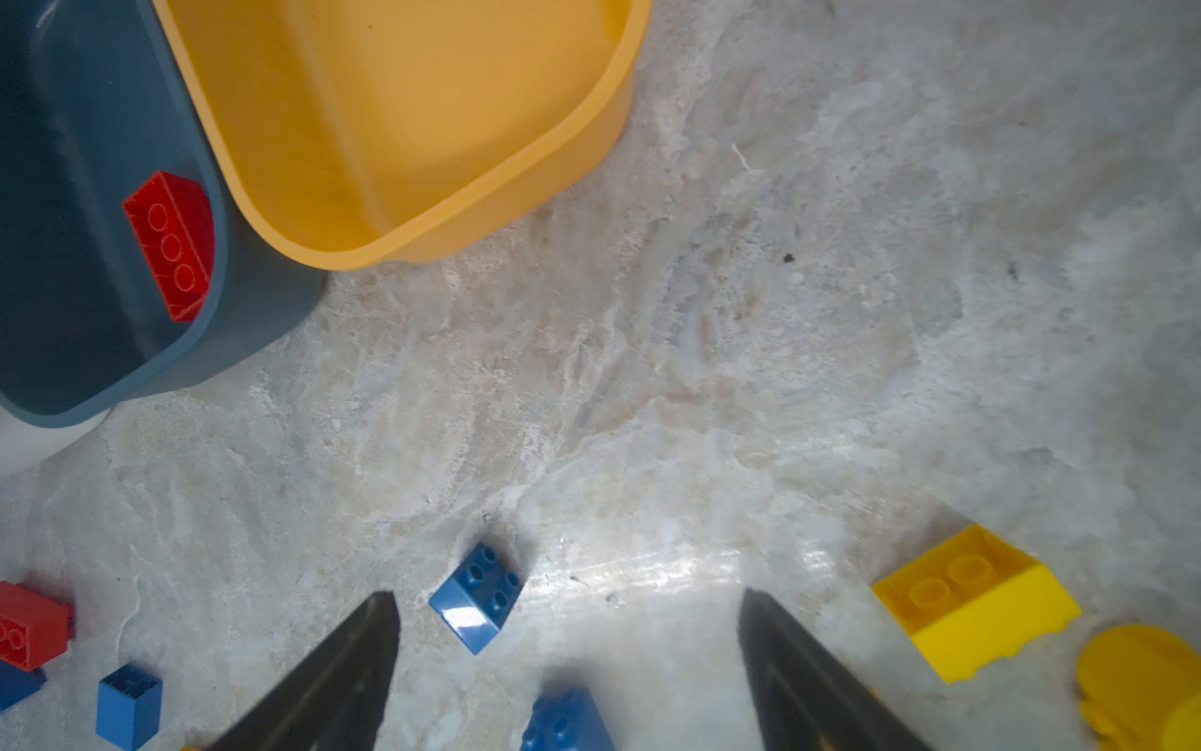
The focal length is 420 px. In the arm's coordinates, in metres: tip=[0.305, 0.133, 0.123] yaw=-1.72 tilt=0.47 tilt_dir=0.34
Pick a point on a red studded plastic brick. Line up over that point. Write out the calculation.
Red studded plastic brick: at (169, 209)
Where the gripper would land: (619, 475)
Offset right in the picture ≈ -0.227 m
Offset up in the picture ≈ 0.123 m
Picture right, in the arm's axes = (cos(yaw), sin(yaw)) = (cos(-1.72), sin(-1.72)) = (-0.149, -0.989)
Picture up, in the arm's axes = (-sin(yaw), cos(yaw)) = (0.989, -0.149)
Move = offset right × picture right + offset up × picture up = -0.227 × (-0.149, -0.989) + 0.123 × (0.989, -0.149) = (0.155, 0.206) m
Target = tip + move = (0.305, 0.133) + (0.155, 0.206) = (0.460, 0.339) m
Distance to move = √(0.155² + 0.206²) = 0.258 m
Lined up before moving (within 0.02 m)? 0.258 ≥ 0.02, so no
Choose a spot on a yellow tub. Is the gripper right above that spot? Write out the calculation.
Yellow tub: at (398, 121)
Where the gripper would land: (619, 475)
Offset right in the picture ≈ -0.107 m
Offset up in the picture ≈ 0.159 m
Picture right, in the arm's axes = (cos(yaw), sin(yaw)) = (cos(-1.72), sin(-1.72)) = (-0.149, -0.989)
Picture up, in the arm's axes = (-sin(yaw), cos(yaw)) = (0.989, -0.149)
Move = offset right × picture right + offset up × picture up = -0.107 × (-0.149, -0.989) + 0.159 × (0.989, -0.149) = (0.173, 0.082) m
Target = tip + move = (0.305, 0.133) + (0.173, 0.082) = (0.478, 0.215) m
Distance to move = √(0.173² + 0.082²) = 0.191 m
Lined up (within 0.02 m)? 0.191 ≥ 0.02, so no
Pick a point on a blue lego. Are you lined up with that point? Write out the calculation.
Blue lego: at (473, 601)
Where the gripper would land: (619, 475)
Offset right in the picture ≈ -0.061 m
Offset up in the picture ≈ -0.049 m
Picture right, in the arm's axes = (cos(yaw), sin(yaw)) = (cos(-1.72), sin(-1.72)) = (-0.149, -0.989)
Picture up, in the arm's axes = (-sin(yaw), cos(yaw)) = (0.989, -0.149)
Move = offset right × picture right + offset up × picture up = -0.061 × (-0.149, -0.989) + (-0.049) × (0.989, -0.149) = (-0.039, 0.068) m
Target = tip + move = (0.305, 0.133) + (-0.039, 0.068) = (0.266, 0.201) m
Distance to move = √((-0.039)² + 0.068²) = 0.078 m
Lined up (within 0.02 m)? 0.078 ≥ 0.02, so no
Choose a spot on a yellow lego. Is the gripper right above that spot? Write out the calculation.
Yellow lego: at (973, 601)
Where the gripper would land: (619, 475)
Offset right in the picture ≈ 0.127 m
Offset up in the picture ≈ -0.027 m
Picture right, in the arm's axes = (cos(yaw), sin(yaw)) = (cos(-1.72), sin(-1.72)) = (-0.149, -0.989)
Picture up, in the arm's axes = (-sin(yaw), cos(yaw)) = (0.989, -0.149)
Move = offset right × picture right + offset up × picture up = 0.127 × (-0.149, -0.989) + (-0.027) × (0.989, -0.149) = (-0.046, -0.122) m
Target = tip + move = (0.305, 0.133) + (-0.046, -0.122) = (0.259, 0.011) m
Distance to move = √((-0.046)² + (-0.122)²) = 0.130 m
Lined up (within 0.02 m)? 0.130 ≥ 0.02, so no
